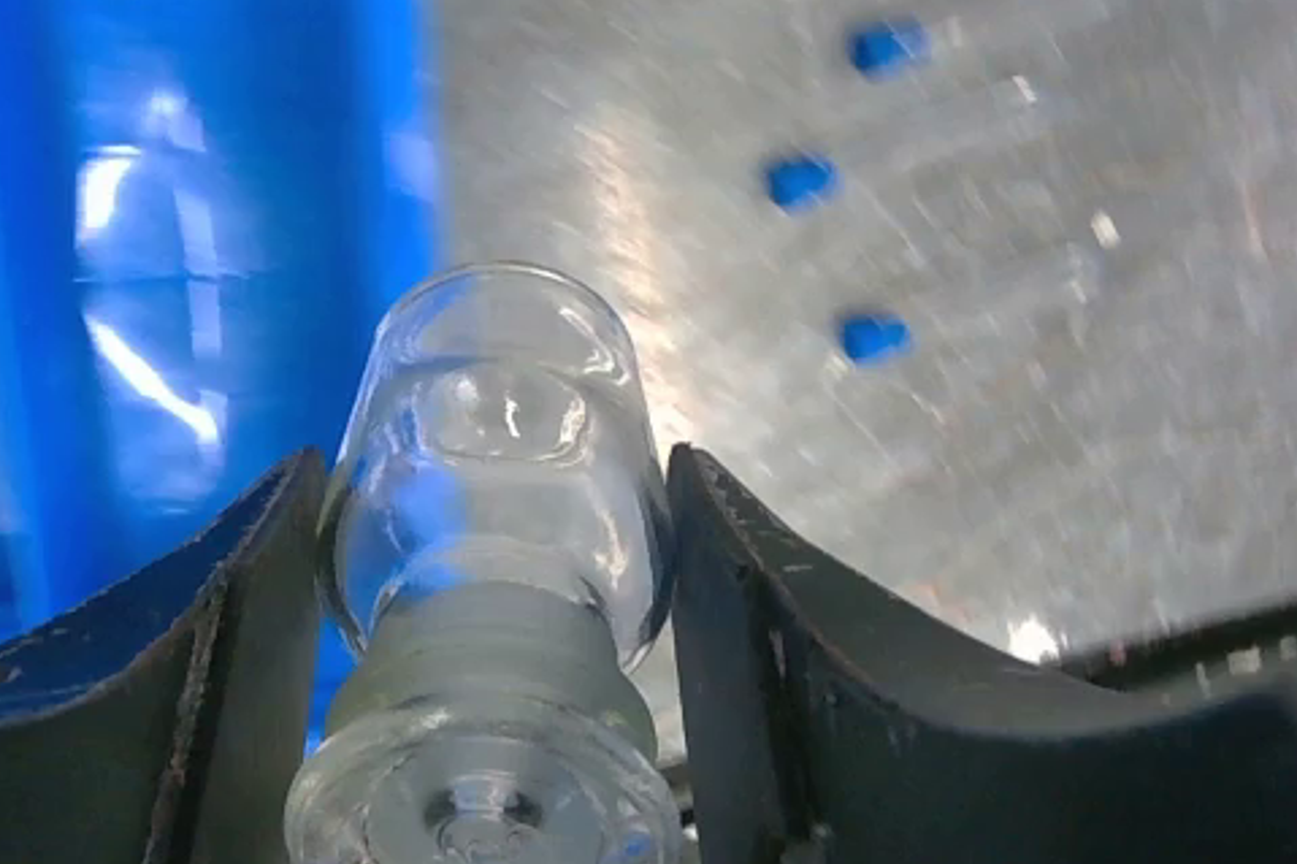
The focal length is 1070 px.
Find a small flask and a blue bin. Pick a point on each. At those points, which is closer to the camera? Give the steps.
Small flask: pixel (483, 816), depth: about 9.2 cm
Blue bin: pixel (31, 171), depth: about 24.3 cm
Compare the depths: 9.2 < 24.3
Closer to the camera: small flask
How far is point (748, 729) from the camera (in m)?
0.09
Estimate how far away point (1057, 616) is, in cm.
36.8
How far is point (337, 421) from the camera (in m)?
0.30
